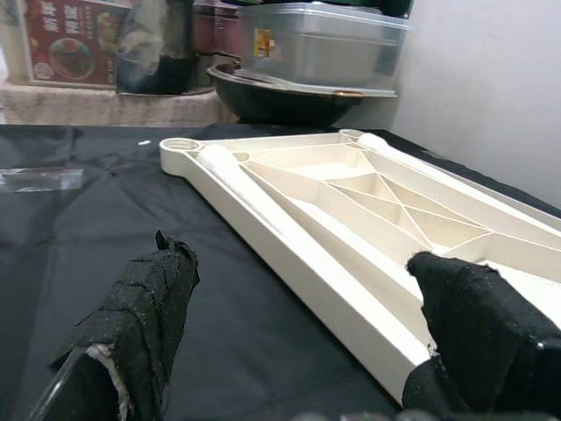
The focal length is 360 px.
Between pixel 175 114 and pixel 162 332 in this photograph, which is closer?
pixel 162 332

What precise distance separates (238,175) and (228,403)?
226 mm

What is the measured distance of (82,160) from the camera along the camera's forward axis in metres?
0.433

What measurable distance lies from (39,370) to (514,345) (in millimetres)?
217

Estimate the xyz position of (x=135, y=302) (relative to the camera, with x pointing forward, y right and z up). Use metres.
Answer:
(0.068, -0.028, -0.018)

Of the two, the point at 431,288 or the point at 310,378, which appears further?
the point at 310,378

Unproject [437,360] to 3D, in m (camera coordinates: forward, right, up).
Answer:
(0.090, 0.039, -0.038)

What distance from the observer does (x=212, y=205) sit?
1.198 feet

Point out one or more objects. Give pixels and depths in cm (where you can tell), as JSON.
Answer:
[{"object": "cream plastic tabletop", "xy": [351, 210]}, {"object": "dark wok", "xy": [280, 96], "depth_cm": 65.4}, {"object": "clear lidded storage box", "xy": [320, 44]}, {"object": "pale wall", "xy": [491, 78], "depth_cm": 58.9}, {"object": "printed red carton", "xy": [66, 44], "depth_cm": 73.7}, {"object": "round leg socket", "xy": [179, 145], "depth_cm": 43.7}]

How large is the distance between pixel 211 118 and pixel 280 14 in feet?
1.136

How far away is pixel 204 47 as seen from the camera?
0.913m

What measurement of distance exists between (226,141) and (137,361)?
1.332ft

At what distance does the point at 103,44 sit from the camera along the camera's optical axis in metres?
0.763

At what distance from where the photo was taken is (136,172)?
426mm

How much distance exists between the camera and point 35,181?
1.208 feet

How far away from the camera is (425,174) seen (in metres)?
0.450

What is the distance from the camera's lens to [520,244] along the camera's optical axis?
0.310 m

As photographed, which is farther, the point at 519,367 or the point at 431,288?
the point at 431,288
